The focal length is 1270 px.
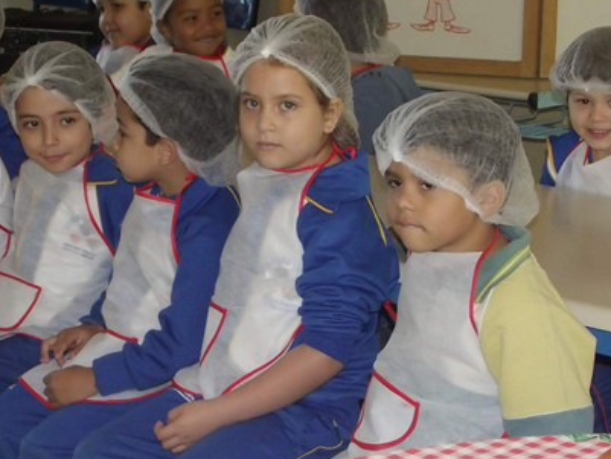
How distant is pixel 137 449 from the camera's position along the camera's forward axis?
232cm

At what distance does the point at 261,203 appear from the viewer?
241 cm

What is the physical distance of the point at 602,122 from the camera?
134 inches

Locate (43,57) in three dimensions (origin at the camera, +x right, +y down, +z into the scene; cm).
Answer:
(-59, -39, 289)

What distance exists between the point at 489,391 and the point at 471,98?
0.49m

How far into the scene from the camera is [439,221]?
211 centimetres

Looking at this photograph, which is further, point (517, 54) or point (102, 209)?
point (517, 54)

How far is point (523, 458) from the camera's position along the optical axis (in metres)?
1.57

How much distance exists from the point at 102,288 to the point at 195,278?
49 centimetres

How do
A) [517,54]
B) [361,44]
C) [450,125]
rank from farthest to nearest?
[517,54], [361,44], [450,125]

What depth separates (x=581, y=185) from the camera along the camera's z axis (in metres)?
3.46

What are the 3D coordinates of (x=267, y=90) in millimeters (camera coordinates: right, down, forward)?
(-72, -263, 2436)

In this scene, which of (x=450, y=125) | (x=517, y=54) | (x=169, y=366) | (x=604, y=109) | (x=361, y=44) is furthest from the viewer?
(x=517, y=54)

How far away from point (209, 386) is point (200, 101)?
0.58 metres

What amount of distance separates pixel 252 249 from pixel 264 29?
1.43 ft

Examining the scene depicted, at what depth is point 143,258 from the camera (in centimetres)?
261

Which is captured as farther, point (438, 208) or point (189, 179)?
point (189, 179)

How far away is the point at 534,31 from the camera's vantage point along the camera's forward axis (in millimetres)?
5353

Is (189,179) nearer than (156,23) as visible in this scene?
Yes

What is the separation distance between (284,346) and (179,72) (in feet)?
2.00

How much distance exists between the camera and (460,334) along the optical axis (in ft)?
6.71

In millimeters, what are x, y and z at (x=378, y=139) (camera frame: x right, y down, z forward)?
(128, -157, 2237)

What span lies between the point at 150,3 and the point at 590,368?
124 inches
